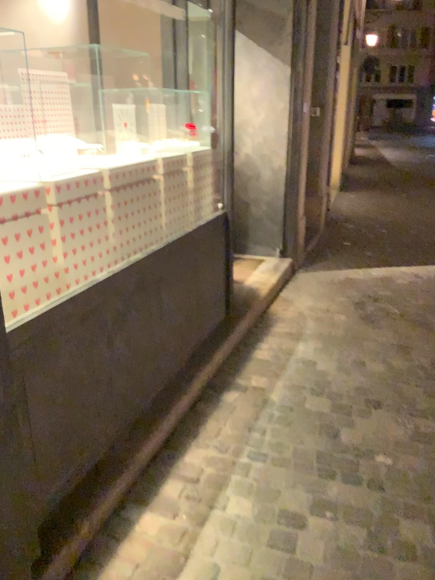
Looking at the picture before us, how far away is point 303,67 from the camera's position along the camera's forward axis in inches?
174

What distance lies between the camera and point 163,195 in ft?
9.33

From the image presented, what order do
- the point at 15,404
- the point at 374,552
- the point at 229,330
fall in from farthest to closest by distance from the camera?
the point at 229,330
the point at 374,552
the point at 15,404

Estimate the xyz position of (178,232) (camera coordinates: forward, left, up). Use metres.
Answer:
(3.02, 0.23, 0.33)

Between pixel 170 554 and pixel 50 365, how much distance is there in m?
0.73

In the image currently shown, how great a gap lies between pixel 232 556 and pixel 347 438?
86 centimetres

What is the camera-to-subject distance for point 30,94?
2410 mm

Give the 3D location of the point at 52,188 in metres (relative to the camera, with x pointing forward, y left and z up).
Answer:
(1.92, 0.60, 0.37)

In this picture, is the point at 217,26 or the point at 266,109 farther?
the point at 266,109

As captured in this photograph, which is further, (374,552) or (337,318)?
(337,318)

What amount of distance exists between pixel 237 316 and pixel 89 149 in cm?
152

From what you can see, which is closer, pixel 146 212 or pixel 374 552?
pixel 374 552

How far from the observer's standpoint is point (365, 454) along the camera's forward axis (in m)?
2.24

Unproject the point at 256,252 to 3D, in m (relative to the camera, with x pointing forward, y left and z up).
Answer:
(4.81, -0.36, 0.35)

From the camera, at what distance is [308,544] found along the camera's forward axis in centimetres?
175

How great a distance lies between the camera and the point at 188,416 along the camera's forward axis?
246cm

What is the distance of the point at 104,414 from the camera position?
6.77ft

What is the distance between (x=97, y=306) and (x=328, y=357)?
167cm

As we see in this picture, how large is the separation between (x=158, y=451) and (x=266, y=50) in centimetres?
338

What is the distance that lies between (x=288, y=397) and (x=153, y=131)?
1.79 m

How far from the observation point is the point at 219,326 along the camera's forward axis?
3.31 metres

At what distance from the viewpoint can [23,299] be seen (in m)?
1.77

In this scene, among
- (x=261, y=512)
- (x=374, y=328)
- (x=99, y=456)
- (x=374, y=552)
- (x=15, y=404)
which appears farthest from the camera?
(x=374, y=328)
